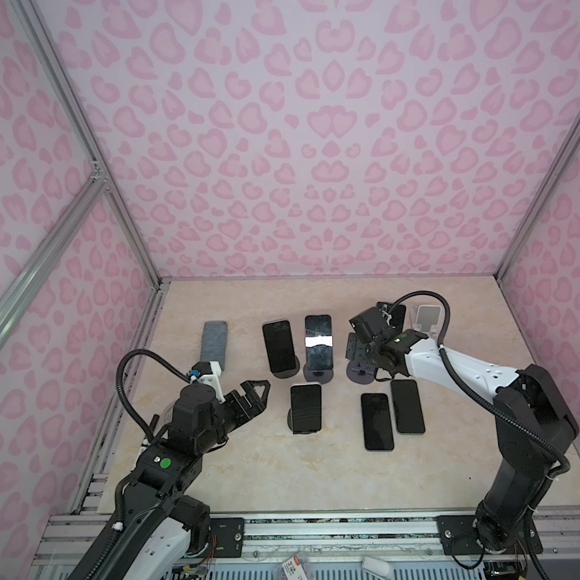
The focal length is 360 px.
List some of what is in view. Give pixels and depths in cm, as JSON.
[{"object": "green-edged black phone", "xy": [405, 393], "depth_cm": 94.8}, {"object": "phone on left rear stand", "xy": [278, 337], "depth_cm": 91.3}, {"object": "black front phone stand", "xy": [294, 432], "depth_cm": 86.1}, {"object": "black left rear stand", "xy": [287, 373], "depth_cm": 100.2}, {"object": "purple-edged phone with glare", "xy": [319, 340], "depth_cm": 94.4}, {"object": "aluminium base rail", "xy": [571, 535], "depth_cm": 76.4}]
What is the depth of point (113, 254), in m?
1.030
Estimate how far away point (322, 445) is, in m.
0.876
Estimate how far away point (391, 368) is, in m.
0.664
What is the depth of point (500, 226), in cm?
112.6
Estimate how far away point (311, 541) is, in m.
0.753
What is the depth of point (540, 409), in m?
0.522
